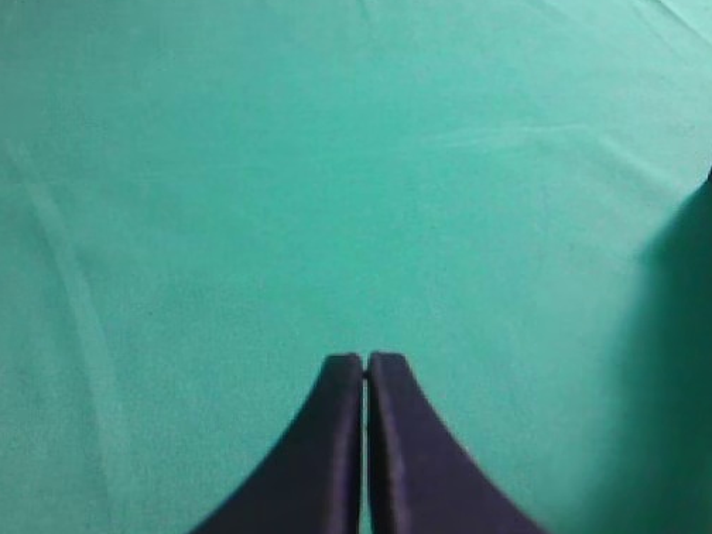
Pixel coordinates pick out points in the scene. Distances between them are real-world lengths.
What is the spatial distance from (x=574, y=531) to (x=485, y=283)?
4.35 inches

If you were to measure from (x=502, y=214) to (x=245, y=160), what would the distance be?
0.142m

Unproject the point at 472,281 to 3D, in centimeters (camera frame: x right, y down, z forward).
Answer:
(5.2, 0.7, 31.1)

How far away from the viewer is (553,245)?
1.067 ft

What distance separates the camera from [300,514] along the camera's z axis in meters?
0.073

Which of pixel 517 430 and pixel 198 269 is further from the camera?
pixel 198 269

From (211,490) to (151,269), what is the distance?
11.7 cm

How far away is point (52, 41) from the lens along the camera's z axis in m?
0.476

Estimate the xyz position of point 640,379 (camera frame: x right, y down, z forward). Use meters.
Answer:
(0.110, 0.043, 0.273)

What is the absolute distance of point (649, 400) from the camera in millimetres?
267

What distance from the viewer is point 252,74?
44.1 centimetres

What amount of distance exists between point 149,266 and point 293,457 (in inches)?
10.25

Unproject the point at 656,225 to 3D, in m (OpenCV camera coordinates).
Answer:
(0.143, -0.020, 0.332)

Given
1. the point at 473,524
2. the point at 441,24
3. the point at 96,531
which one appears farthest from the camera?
the point at 441,24

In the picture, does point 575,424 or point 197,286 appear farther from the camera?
point 197,286

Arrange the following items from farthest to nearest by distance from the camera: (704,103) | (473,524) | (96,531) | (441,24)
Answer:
1. (441,24)
2. (704,103)
3. (96,531)
4. (473,524)

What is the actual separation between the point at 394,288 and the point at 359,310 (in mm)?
20

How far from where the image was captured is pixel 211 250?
0.332 meters

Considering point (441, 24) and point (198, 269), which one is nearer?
point (198, 269)

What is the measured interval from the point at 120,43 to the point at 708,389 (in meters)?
0.411

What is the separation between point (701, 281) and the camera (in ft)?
1.002

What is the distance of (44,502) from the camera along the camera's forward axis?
0.831 ft

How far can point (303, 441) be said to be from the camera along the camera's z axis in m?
0.088
